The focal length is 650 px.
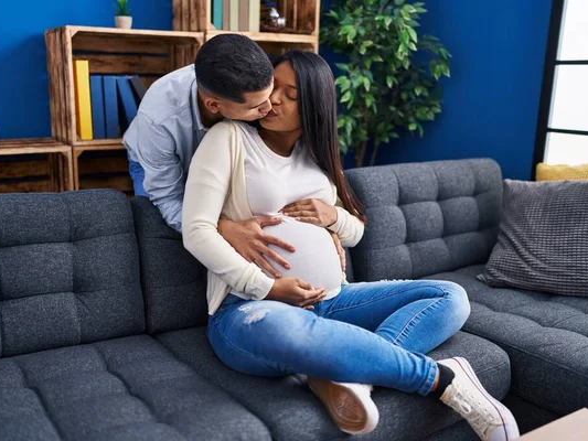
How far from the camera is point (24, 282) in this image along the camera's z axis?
5.20 ft

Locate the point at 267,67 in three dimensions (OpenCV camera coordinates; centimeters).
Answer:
(-6, -35, 146)

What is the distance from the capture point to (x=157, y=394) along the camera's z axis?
1377 millimetres

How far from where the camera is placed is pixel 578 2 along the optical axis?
8.82 feet

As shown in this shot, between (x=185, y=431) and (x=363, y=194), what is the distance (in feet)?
3.67

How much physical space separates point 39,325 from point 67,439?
467 millimetres

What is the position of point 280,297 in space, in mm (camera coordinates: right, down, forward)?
(-32, 183, 1546)

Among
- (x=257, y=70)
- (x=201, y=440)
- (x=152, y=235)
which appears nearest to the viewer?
(x=201, y=440)

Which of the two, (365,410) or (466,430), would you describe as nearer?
(365,410)

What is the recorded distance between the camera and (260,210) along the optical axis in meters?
1.64

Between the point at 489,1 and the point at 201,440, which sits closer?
the point at 201,440

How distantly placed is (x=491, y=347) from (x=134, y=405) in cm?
92

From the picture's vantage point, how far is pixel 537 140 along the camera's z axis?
2818 millimetres

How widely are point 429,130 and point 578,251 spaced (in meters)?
1.34

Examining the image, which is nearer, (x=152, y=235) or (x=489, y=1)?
(x=152, y=235)

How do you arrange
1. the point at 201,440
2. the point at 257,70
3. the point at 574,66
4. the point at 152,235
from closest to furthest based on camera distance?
the point at 201,440, the point at 257,70, the point at 152,235, the point at 574,66

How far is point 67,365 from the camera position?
1511mm

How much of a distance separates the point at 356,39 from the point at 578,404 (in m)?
1.94

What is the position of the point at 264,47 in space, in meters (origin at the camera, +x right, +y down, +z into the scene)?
(-0.15, -0.87, 3.25)

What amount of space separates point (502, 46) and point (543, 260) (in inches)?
47.1

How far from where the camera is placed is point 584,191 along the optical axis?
7.05 ft

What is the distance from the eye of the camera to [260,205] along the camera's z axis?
5.35 feet

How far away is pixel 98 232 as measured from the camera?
1697 millimetres
